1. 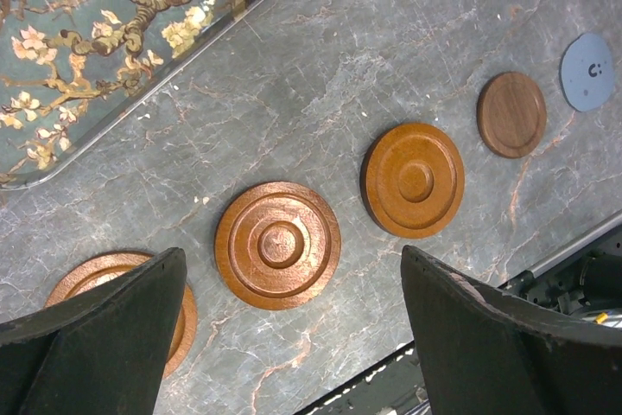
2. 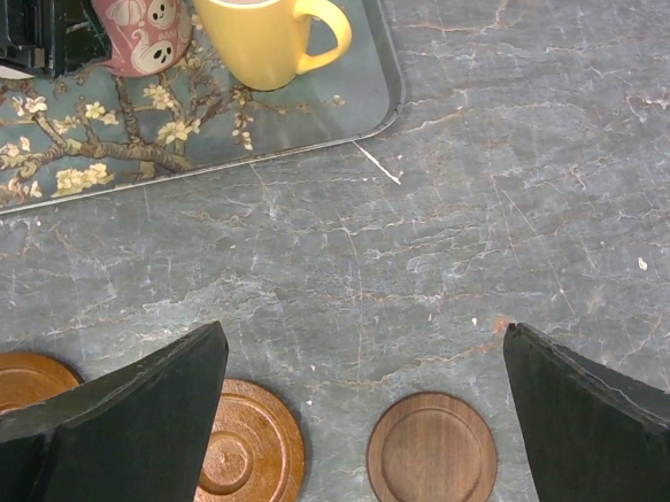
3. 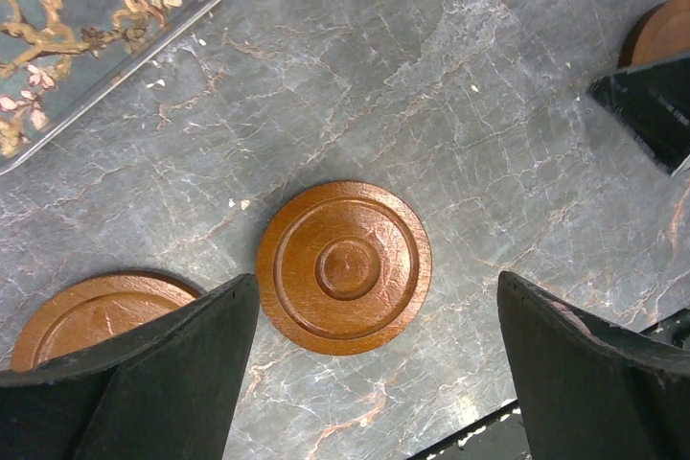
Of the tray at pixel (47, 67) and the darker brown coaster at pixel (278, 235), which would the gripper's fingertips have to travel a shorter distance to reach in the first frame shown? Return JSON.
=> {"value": "darker brown coaster"}
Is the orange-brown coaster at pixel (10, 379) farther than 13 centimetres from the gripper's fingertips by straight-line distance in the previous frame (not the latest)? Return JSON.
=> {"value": true}
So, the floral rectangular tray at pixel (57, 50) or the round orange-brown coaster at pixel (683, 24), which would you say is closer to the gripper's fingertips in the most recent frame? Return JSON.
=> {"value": "floral rectangular tray"}
